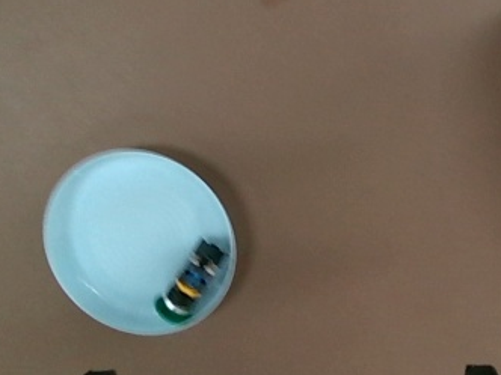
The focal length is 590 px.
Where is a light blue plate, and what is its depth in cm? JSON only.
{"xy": [127, 211], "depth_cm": 56.1}
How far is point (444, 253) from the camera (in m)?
0.55
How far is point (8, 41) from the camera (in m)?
0.54
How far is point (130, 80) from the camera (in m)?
0.54
